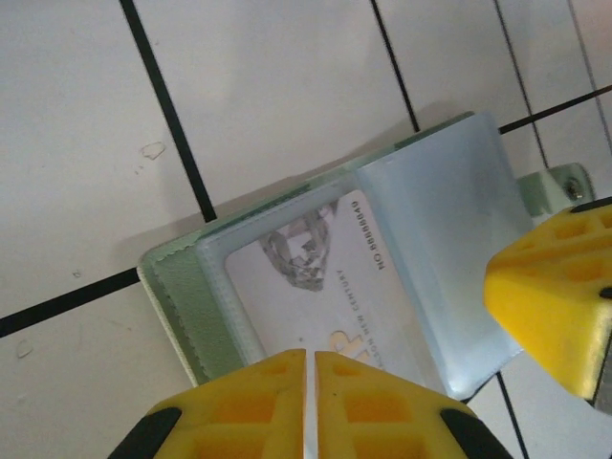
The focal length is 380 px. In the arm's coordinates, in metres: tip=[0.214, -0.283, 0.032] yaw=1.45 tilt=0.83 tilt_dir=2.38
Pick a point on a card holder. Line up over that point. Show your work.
Card holder: pixel (183, 288)
Where the gripper would land: (266, 356)
Offset right in the picture ≈ -0.027 m
Offset up in the picture ≈ 0.020 m
Picture right, in the arm's axes = (cos(yaw), sin(yaw)) = (cos(1.45), sin(1.45)) = (0.121, 0.993)
Picture up, in the arm's axes = (-sin(yaw), cos(yaw)) = (-0.993, 0.121)
Move = offset right · picture right + offset up · picture up = -0.027 · (0.121, 0.993) + 0.020 · (-0.993, 0.121) = (-0.023, -0.024) m
New position = tip + move = (0.214, -0.283) + (-0.023, -0.024) = (0.191, -0.307) m
Distance to move = √((-0.023)² + (-0.024)²) = 0.033 m
Already lined up (within 0.02 m)? 0.033 ≥ 0.02, so no
